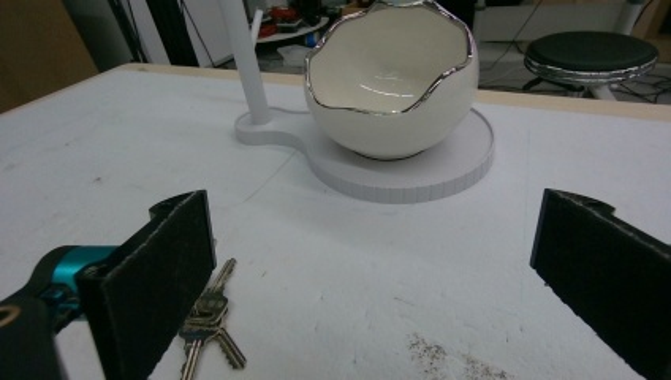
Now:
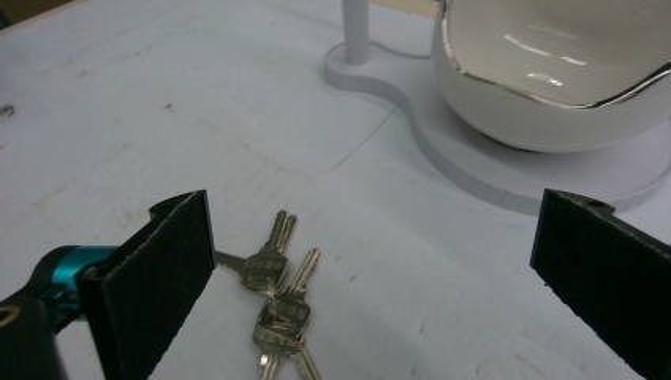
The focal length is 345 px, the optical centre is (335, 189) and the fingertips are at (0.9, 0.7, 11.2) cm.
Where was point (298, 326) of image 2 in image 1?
[217, 313]
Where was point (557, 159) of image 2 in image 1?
[413, 159]
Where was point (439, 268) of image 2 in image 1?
[333, 252]
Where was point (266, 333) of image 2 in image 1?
[190, 325]
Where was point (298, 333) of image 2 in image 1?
[217, 318]
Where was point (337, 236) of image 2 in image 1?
[251, 247]
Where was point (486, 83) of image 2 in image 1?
[336, 109]
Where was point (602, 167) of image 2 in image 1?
[444, 157]
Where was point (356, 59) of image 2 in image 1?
[260, 120]
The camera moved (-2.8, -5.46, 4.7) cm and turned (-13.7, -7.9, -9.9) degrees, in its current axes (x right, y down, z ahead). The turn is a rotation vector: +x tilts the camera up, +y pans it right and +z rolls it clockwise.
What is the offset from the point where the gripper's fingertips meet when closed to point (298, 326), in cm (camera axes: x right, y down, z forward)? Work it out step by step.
In image 1: (217, 313)
Lens distortion: small
Without the rotation = (217, 313) rotated by (13.7, 7.9, 9.9) degrees = (261, 207)
Parallax in y = 207 − 326 = -119 px
Pixels from centre = 207 − 189 = 18 px
Depth = (focal length × move down − pixels from centre × move ahead) ÷ parallax = (345 × (-5.46) − 18 × 4.7) ÷ (-119) = (-1883.7 − 84.6) ÷ (-119) = -1968.3 ÷ (-119) = 16.5 cm
Right of the camera = (x − centre x) × depth ÷ focal length = (298 − 335) × 16.5 ÷ 345 = -1.8 cm
Down from the camera = (y − centre y) × depth ÷ focal length = (326 − 189) × 16.5 ÷ 345 = 6.6 cm
Offset = (right, down, depth) − fingertips = (-1.8, 6.6, 16.5) − (0.9, 0.7, 11.2) = (-2.7, 5.9, 5.3) cm
Between the fingers? no
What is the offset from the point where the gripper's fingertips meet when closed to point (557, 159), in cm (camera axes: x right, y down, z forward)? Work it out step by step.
In image 1: (413, 159)
Lens distortion: small
Without the rotation = (413, 159) rotated by (13.7, 7.9, 9.9) degrees = (482, 89)
Parallax in x = 482 − 557 = -75 px
Pixels from centre = 482 − 335 = 147 px
Depth = (focal length × move right − pixels from centre × move ahead) ÷ parallax = (345 × (-2.8) − 147 × 4.7) ÷ (-75) = (-966 − 690.9) ÷ (-75) = -1656.9 ÷ (-75) = 22.1 cm
Right of the camera ≈ 14.4 cm
Down from the camera ≈ -2.0 cm
Offset = (right, down, depth) − fingertips = (14.4, -2.0, 22.1) − (0.9, 0.7, 11.2) = (13.5, -2.7, 10.9) cm
Between the fingers? no
